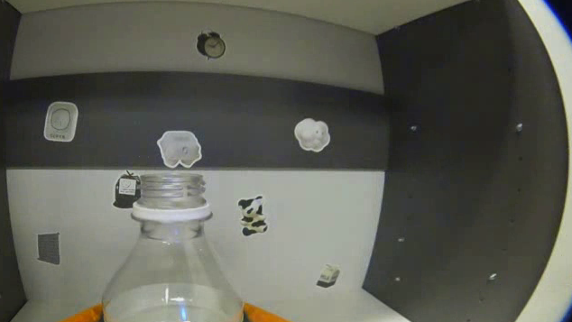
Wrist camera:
Tell me how far into the scene the bottle at column 172, row 321 sits, measured from the camera. Roughly is fine. Reply in plain English.
As far as I can tell, the bottle at column 172, row 321 is 82 mm from the camera.

Tell me how far into the scene point column 50, row 32 sits, measured from the camera. Roughly is fine. Reply in plain English.
As far as I can tell, point column 50, row 32 is 214 mm from the camera.

Tell me how far into the scene point column 30, row 69 sits, measured from the camera. Roughly is fine. Reply in plain English.
As far as I can tell, point column 30, row 69 is 205 mm from the camera.

Tell me how far into the scene point column 305, row 178 sits, measured from the camera. Roughly is fine. Reply in plain English.
As far as I can tell, point column 305, row 178 is 347 mm from the camera.

